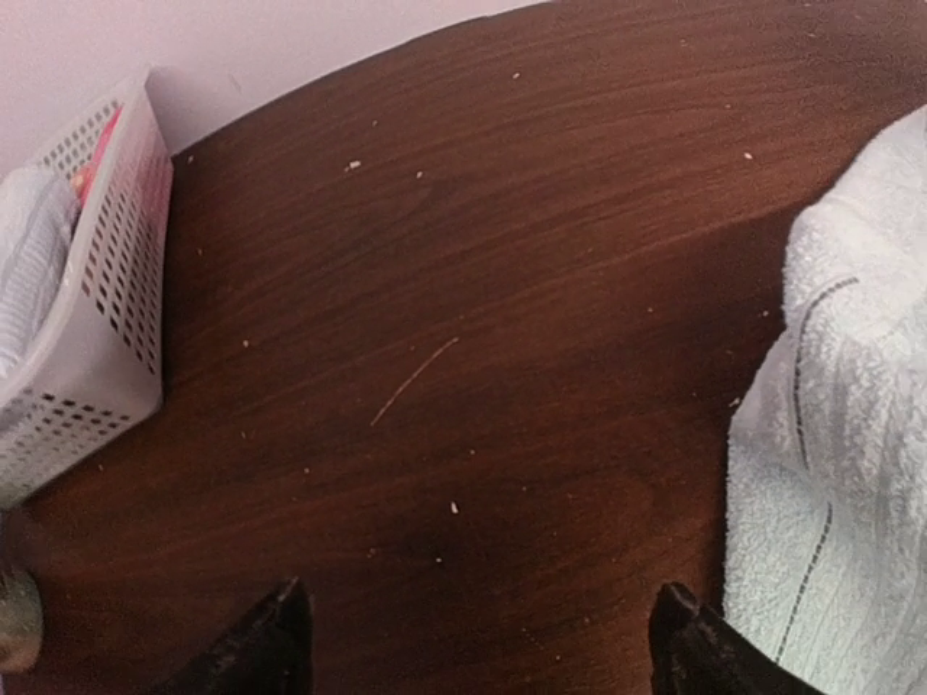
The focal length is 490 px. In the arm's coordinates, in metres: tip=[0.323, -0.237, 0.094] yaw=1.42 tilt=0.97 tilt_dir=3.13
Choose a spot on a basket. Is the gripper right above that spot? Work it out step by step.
Basket: at (84, 384)
Where the gripper would land: (525, 618)
Offset right in the picture: about -0.192 m
Offset up in the picture: about 0.080 m
Picture right, in the arm's axes = (cos(yaw), sin(yaw)) = (cos(1.42), sin(1.42)) = (0.150, 0.989)
Picture up, in the arm's axes = (-sin(yaw), cos(yaw)) = (-0.989, 0.150)
Move = offset right * picture right + offset up * picture up = -0.192 * (0.150, 0.989) + 0.080 * (-0.989, 0.150) = (-0.108, -0.178) m
Target = tip + move = (0.323, -0.237) + (-0.108, -0.178) = (0.215, -0.415) m
Length of the move = sqrt((-0.108)^2 + (-0.178)^2) = 0.208 m
Lined up (within 0.02 m)? 0.208 >= 0.02, so no
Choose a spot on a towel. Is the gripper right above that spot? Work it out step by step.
Towel: at (826, 572)
Where the gripper would land: (525, 618)
Offset right in the picture: about 0.115 m
Offset up in the picture: about 0.001 m
Picture right, in the arm's axes = (cos(yaw), sin(yaw)) = (cos(1.42), sin(1.42)) = (0.150, 0.989)
Picture up, in the arm's axes = (-sin(yaw), cos(yaw)) = (-0.989, 0.150)
Move = offset right * picture right + offset up * picture up = 0.115 * (0.150, 0.989) + 0.001 * (-0.989, 0.150) = (0.016, 0.114) m
Target = tip + move = (0.323, -0.237) + (0.016, 0.114) = (0.339, -0.123) m
Length of the move = sqrt(0.016^2 + 0.114^2) = 0.115 m
Lined up (within 0.02 m)? 0.115 >= 0.02, so no
